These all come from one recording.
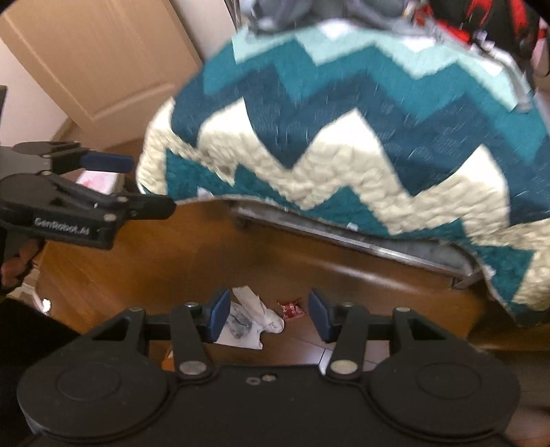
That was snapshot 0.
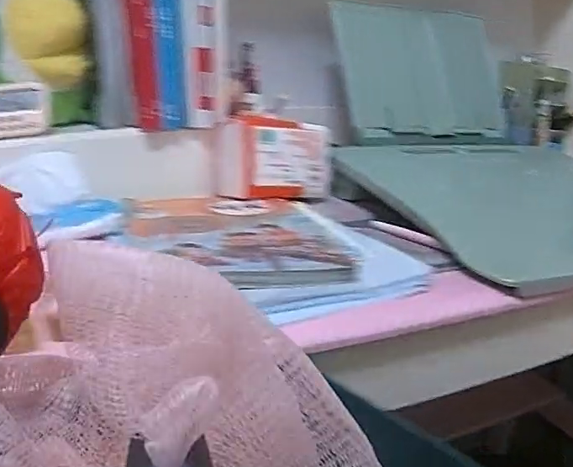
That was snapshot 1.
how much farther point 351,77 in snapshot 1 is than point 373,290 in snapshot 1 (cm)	38.3
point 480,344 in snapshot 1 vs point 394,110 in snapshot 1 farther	point 394,110 in snapshot 1
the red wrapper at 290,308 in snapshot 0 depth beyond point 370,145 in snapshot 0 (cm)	32.0
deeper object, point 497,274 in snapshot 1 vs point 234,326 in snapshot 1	point 497,274 in snapshot 1
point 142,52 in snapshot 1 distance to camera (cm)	67.8
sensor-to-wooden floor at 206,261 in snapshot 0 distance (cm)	66.1
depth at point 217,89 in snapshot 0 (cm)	33.8
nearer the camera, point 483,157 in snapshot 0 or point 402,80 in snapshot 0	point 483,157 in snapshot 0
